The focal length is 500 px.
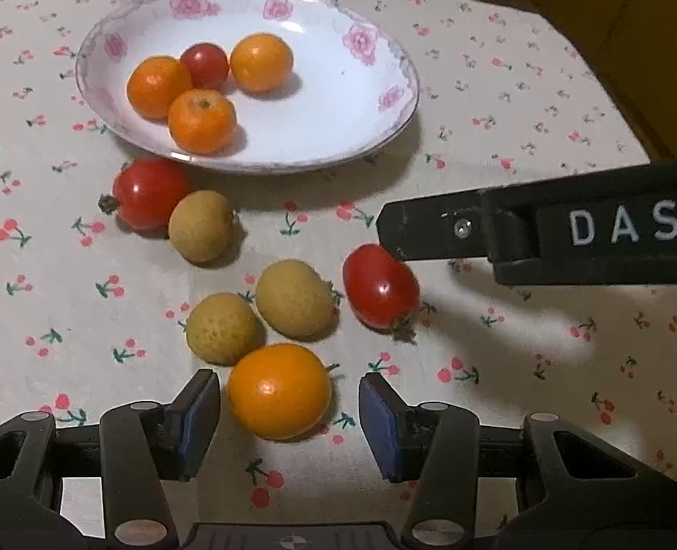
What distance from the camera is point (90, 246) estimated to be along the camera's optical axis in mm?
201

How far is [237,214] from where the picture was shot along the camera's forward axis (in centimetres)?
22.7

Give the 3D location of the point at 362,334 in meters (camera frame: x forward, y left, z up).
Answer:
(0.209, -0.010, -0.025)

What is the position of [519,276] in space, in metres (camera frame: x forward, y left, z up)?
(0.094, -0.035, 0.000)

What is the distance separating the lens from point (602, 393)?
0.219m

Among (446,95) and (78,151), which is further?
(446,95)

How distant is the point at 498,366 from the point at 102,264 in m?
0.179

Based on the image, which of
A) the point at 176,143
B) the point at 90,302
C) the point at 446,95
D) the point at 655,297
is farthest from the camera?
the point at 446,95

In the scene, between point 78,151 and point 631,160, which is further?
point 631,160

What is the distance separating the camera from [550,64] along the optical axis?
387 mm

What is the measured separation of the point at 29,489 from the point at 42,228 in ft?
0.555

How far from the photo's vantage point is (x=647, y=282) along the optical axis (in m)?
0.072

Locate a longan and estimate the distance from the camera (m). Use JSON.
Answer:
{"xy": [201, 226], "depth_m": 0.194}

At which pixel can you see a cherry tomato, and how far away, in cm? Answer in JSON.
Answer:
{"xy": [205, 64], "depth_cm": 24.8}

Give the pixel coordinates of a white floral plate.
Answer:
[362, 130]

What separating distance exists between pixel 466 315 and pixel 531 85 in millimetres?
233

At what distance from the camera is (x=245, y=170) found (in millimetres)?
198

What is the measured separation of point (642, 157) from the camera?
0.342 metres

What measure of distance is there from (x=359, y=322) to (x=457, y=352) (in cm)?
4.6

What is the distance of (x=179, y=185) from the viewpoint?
20.3 cm
